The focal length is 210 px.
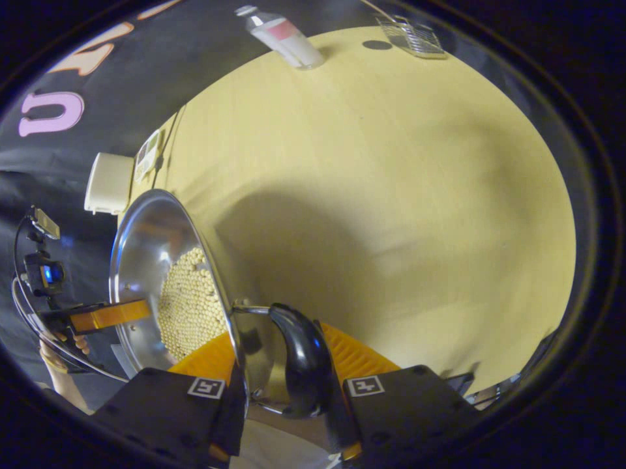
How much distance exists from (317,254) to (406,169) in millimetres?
147

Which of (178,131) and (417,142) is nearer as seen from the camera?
(417,142)

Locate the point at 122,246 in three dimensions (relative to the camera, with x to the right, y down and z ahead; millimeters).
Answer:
(-265, 18, 203)

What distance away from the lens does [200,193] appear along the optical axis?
0.333 meters

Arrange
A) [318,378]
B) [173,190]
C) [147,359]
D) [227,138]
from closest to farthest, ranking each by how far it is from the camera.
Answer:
1. [318,378]
2. [147,359]
3. [227,138]
4. [173,190]

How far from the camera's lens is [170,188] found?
385mm

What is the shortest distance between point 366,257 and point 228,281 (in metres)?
0.151

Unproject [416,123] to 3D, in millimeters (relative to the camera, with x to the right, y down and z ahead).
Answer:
(128, -147, 193)

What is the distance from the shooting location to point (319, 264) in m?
0.235

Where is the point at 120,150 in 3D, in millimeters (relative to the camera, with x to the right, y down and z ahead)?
(-680, -365, 453)

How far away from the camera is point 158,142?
0.421 meters

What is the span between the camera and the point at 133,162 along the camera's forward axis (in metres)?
0.519

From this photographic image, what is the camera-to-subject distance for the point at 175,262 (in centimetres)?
22.8

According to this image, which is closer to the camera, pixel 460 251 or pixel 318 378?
pixel 318 378

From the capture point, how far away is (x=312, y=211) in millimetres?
243

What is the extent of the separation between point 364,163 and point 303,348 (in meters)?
0.212

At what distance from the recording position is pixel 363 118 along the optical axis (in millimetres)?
220

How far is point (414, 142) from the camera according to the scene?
19.6 centimetres

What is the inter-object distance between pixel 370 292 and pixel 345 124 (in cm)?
22.7

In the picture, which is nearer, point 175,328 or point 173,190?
point 175,328

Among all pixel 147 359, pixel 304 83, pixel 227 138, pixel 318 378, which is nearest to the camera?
pixel 318 378

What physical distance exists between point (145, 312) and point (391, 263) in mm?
340

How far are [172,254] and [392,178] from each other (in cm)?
28.3
